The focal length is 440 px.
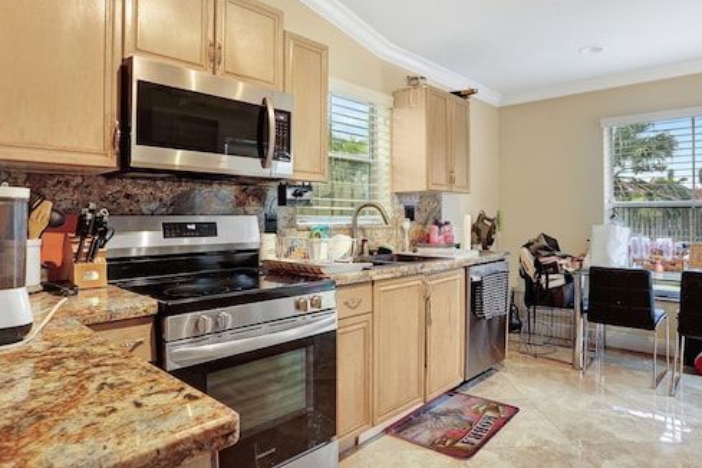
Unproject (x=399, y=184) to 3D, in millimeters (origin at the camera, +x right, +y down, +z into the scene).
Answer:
(403, -411, 3627)

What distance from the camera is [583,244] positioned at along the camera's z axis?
462 cm

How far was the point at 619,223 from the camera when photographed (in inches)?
173

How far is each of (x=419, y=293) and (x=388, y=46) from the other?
2.12 metres

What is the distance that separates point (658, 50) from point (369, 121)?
257cm

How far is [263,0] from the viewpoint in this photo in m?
2.63

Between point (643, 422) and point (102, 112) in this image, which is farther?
point (643, 422)

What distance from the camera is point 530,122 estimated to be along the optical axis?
4966 mm

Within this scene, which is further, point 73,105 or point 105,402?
point 73,105

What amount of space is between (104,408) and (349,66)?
3016 mm

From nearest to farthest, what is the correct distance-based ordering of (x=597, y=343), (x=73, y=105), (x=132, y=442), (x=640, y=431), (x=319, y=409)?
(x=132, y=442) < (x=73, y=105) < (x=319, y=409) < (x=640, y=431) < (x=597, y=343)

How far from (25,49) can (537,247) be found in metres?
4.00

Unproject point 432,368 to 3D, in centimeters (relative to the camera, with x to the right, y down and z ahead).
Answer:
(52, 84, 284)

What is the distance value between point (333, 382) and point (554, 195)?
3.72 metres

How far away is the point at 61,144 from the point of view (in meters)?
1.60

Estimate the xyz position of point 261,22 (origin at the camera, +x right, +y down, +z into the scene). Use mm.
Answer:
(-444, -1061, 2187)

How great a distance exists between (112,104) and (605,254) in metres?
4.01

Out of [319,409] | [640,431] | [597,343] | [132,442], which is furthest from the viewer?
[597,343]

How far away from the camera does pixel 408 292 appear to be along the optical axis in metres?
2.59

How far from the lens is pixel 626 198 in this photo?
4387mm

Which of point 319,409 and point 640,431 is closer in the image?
point 319,409

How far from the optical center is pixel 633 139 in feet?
14.2

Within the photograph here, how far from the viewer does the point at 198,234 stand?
2.21 meters
